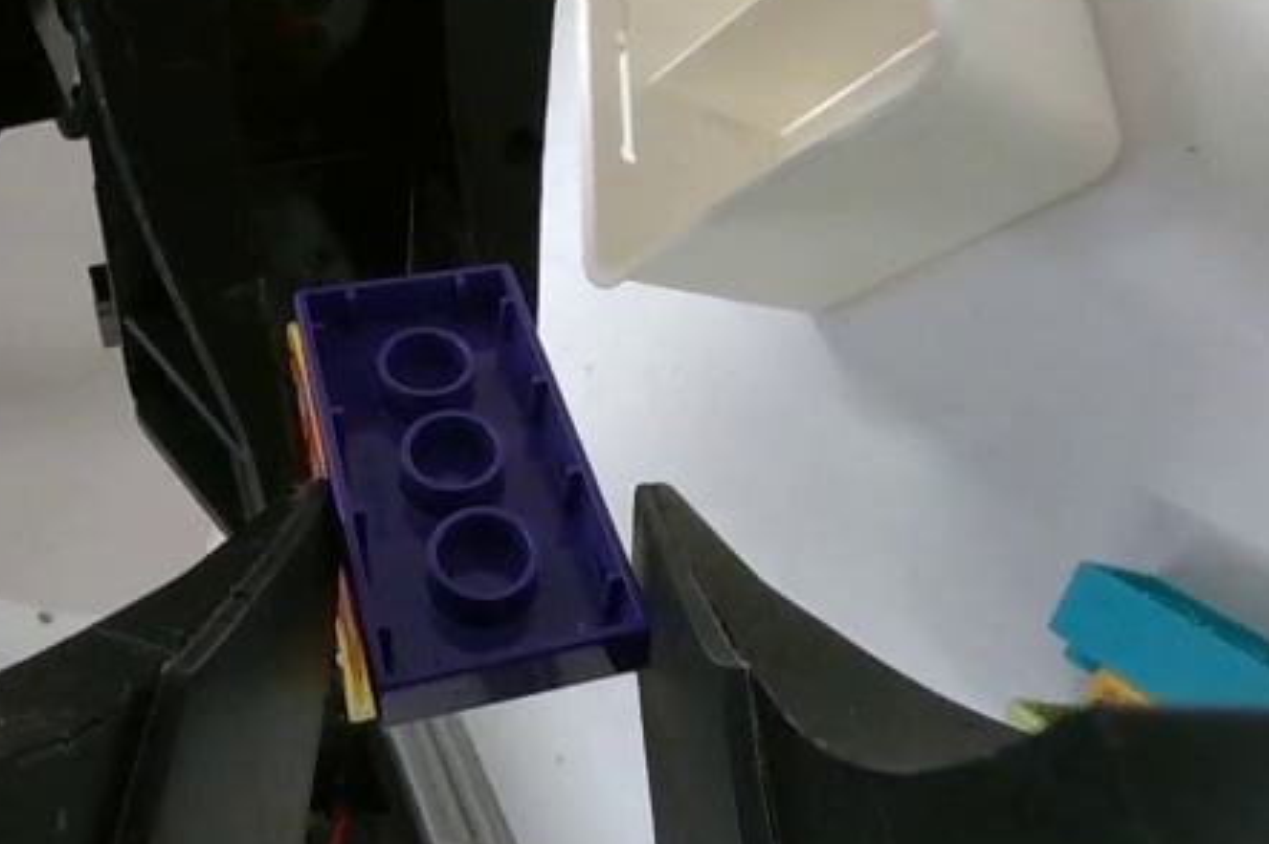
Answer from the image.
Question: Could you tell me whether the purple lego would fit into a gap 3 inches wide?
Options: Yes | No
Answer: Yes

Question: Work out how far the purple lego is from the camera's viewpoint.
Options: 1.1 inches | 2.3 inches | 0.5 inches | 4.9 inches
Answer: 4.9 inches

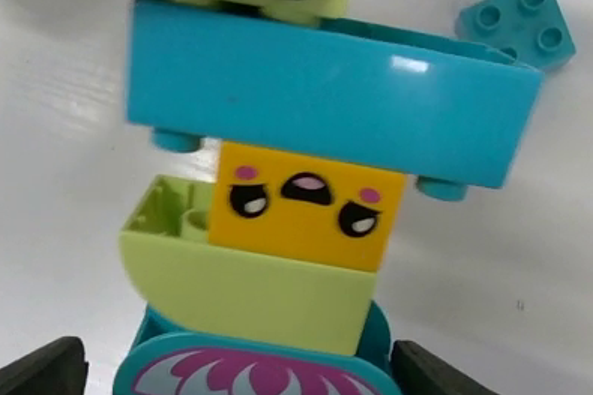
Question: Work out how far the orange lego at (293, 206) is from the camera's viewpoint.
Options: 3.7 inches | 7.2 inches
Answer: 3.7 inches

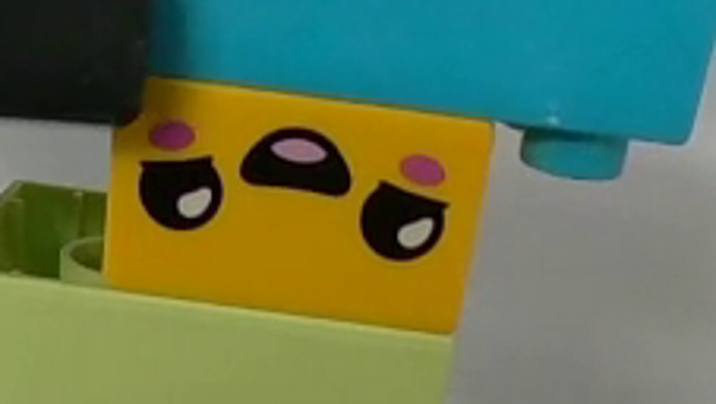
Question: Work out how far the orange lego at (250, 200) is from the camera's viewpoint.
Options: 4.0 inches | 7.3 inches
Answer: 4.0 inches

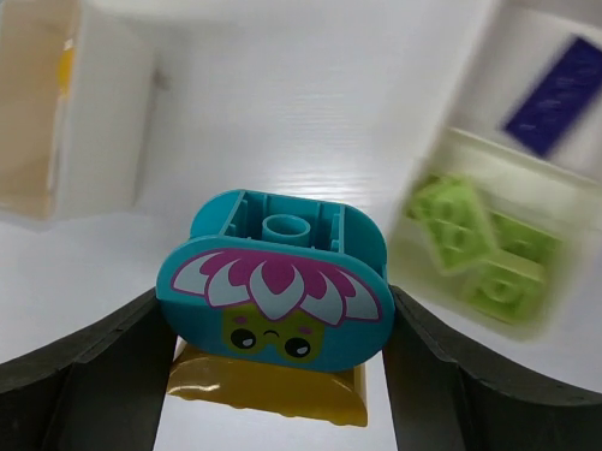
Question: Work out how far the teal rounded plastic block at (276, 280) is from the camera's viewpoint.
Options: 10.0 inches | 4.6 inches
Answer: 4.6 inches

